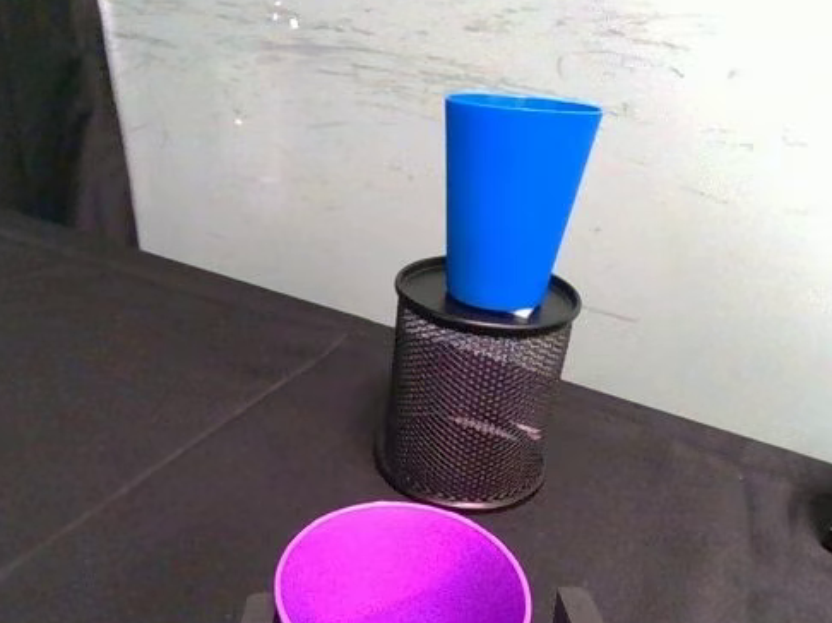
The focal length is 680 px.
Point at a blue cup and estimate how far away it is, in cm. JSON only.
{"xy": [516, 148], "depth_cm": 25.0}
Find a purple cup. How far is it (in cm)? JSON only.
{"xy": [406, 608], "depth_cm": 20.5}
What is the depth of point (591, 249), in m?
0.67
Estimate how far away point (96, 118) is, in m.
0.92
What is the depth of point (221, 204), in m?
0.91
